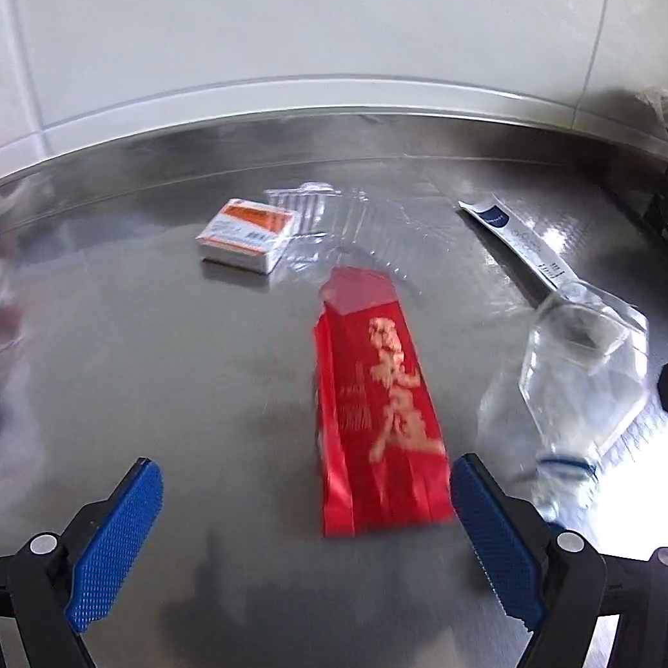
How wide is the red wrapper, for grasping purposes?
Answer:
4.9 cm
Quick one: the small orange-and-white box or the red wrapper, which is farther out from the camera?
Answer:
the small orange-and-white box
